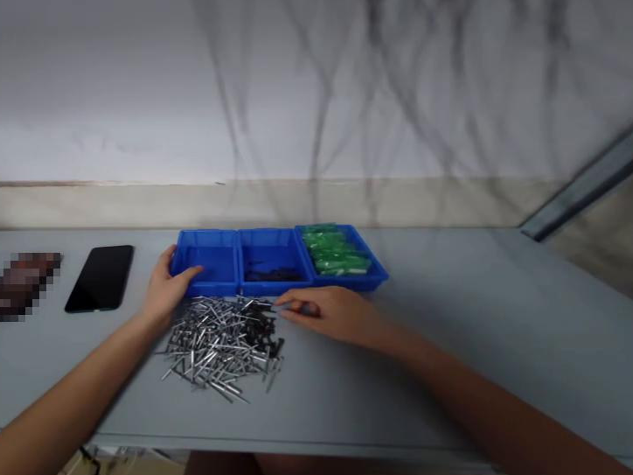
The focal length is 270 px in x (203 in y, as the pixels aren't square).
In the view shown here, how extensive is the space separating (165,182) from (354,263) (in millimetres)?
341

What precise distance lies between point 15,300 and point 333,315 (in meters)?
0.440

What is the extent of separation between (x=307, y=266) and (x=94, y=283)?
0.322 meters

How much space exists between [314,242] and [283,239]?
0.200 feet

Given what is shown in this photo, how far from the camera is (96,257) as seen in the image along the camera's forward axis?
0.365m

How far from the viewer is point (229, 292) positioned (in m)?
0.358

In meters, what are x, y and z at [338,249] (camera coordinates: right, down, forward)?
(0.028, 0.023, 0.445)

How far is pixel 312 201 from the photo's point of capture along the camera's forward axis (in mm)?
504

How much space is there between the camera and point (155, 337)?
0.917 ft

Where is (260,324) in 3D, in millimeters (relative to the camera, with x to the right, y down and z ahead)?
(-70, 149, 357)

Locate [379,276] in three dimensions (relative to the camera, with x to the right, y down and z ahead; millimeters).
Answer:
(76, 66, 420)

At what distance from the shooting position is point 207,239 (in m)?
0.433

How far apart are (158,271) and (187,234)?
0.124 metres

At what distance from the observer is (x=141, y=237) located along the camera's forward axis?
1.487 ft

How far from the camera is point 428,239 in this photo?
0.604 metres

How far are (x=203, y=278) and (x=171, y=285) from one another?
90 millimetres

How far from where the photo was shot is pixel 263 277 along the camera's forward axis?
0.416 metres

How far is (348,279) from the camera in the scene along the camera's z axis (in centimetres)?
40.6
